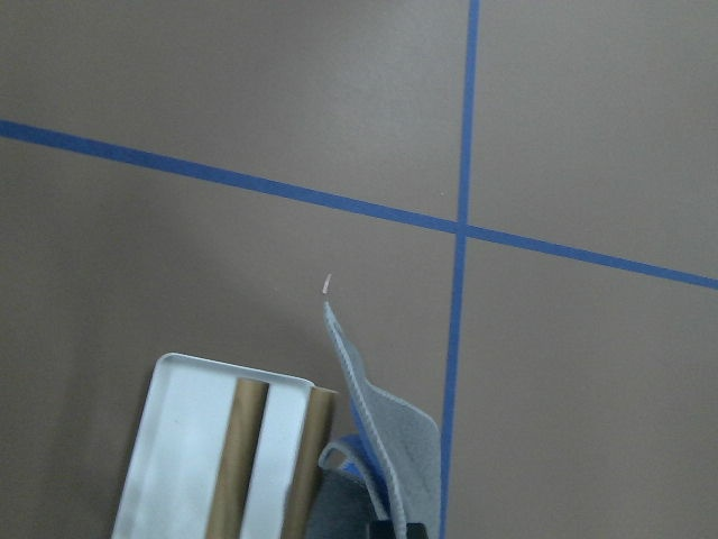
From the viewpoint of this photo, the bar @ x=304, y=473 is 11 inches away.
The depth of the spot at pixel x=635, y=308 is 19 inches.
The depth of the spot at pixel x=292, y=514 is 11 inches.
The distance from the spot at pixel x=164, y=21 to the bar @ x=304, y=473 is 12 inches.
The spot at pixel x=222, y=421 sits 13 inches from the camera.
The spot at pixel x=480, y=430 appears at a camera distance of 16 inches.
